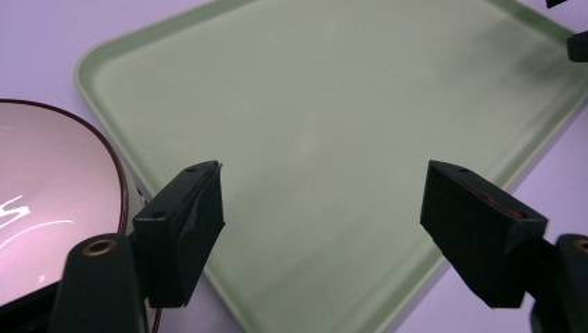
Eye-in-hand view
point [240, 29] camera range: 10in
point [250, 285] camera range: 6in
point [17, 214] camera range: 6in
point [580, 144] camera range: 9in
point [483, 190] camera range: 3in
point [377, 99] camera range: 9in
